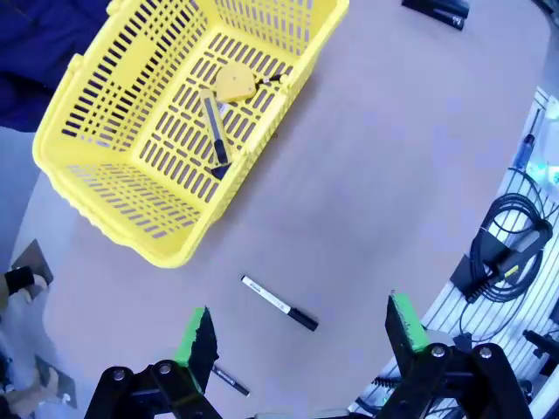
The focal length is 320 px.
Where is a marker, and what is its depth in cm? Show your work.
Position in the image: (292, 312)
Edge pixels: (242, 279), (316, 327)
Size in pixels = √((316 - 242)² + (327 - 279)²) = 88 px
Actual size ≈ 13.4 cm
Distance from the camera = focal length × actual size / size in pixels = 320 × 13.4 / 88 = 48.7 cm
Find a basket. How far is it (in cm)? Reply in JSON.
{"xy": [123, 147], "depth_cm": 45.4}
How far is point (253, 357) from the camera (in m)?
0.48
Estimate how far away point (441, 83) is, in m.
0.43
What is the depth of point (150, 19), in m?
0.34
